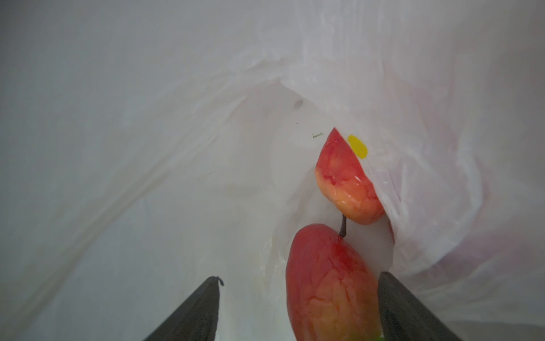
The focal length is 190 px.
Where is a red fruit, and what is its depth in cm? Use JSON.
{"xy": [345, 185], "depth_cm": 11.3}
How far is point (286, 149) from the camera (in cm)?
19.4
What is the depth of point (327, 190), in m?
0.119
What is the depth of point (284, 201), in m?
0.176
